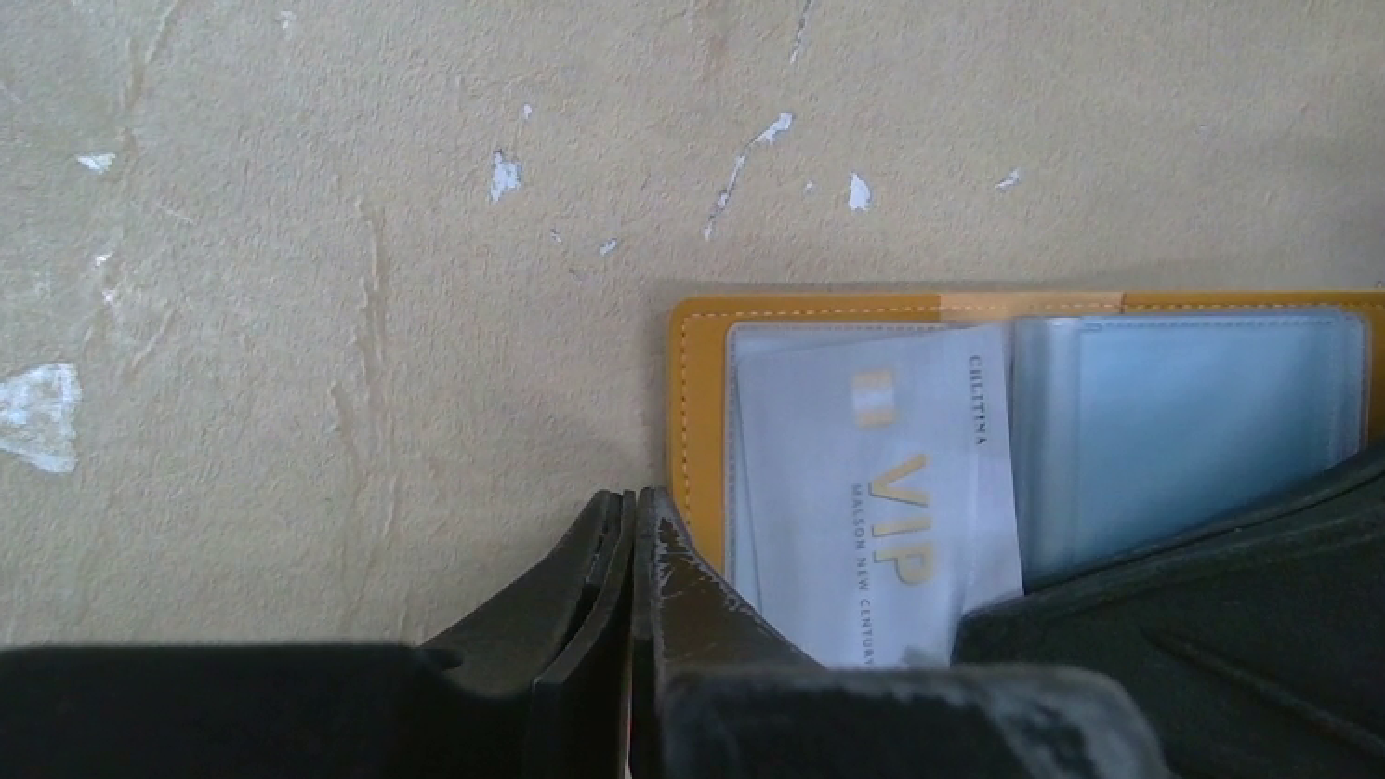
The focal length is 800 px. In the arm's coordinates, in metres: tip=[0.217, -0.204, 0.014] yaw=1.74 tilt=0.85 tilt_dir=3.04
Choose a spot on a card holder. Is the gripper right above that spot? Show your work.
Card holder: at (1160, 400)
Going straight down, the gripper lands at: (628, 501)
Gap right in the picture ≈ 0.105 m
Gap up in the picture ≈ 0.019 m
Picture right, in the arm's axes = (cos(yaw), sin(yaw)) = (cos(1.74), sin(1.74)) = (-0.168, 0.986)
Picture up, in the arm's axes = (-sin(yaw), cos(yaw)) = (-0.986, -0.168)
Move = gap right × picture right + gap up × picture up = 0.105 × (-0.168, 0.986) + 0.019 × (-0.986, -0.168) = (-0.036, 0.100) m
Target = tip + move = (0.217, -0.204) + (-0.036, 0.100) = (0.181, -0.104) m
Distance to move = √((-0.036)² + 0.100²) = 0.106 m
Lined up (within 0.02 m)? 0.106 ≥ 0.02, so no
